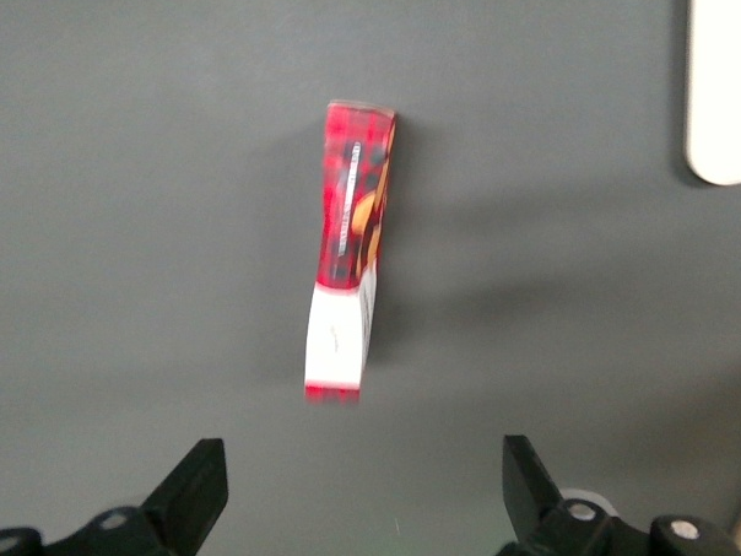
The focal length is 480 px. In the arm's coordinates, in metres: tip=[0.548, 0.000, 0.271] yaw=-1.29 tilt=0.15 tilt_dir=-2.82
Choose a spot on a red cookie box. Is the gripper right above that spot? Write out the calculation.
Red cookie box: pixel (349, 252)
Where the gripper would land: (377, 257)
Error right in the image ≈ -0.017 m
Error up in the image ≈ 0.020 m
Image right, in the arm's axes = (cos(yaw), sin(yaw)) = (cos(-1.29), sin(-1.29)) = (0.277, -0.961)
Image up, in the arm's axes = (-sin(yaw), cos(yaw)) = (0.961, 0.277)
Move = error right × image right + error up × image up = -0.017 × (0.277, -0.961) + 0.020 × (0.961, 0.277) = (0.015, 0.022) m
New position = tip + move = (0.548, 0.000) + (0.015, 0.022) = (0.563, 0.022) m
Length of the move = √(0.015² + 0.022²) = 0.027 m
Lined up (within 0.02 m)? 0.027 ≥ 0.02, so no
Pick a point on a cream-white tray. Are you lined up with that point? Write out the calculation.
Cream-white tray: pixel (736, 85)
Where the gripper would land: (377, 257)
Error right in the image ≈ 0.293 m
Error up in the image ≈ 0.132 m
Image right, in the arm's axes = (cos(yaw), sin(yaw)) = (cos(-1.29), sin(-1.29)) = (0.277, -0.961)
Image up, in the arm's axes = (-sin(yaw), cos(yaw)) = (0.961, 0.277)
Move = error right × image right + error up × image up = 0.293 × (0.277, -0.961) + 0.132 × (0.961, 0.277) = (0.208, -0.245) m
New position = tip + move = (0.548, 0.000) + (0.208, -0.245) = (0.756, -0.245) m
Length of the move = √(0.208² + (-0.245)²) = 0.321 m
Lined up (within 0.02 m)? 0.321 ≥ 0.02, so no
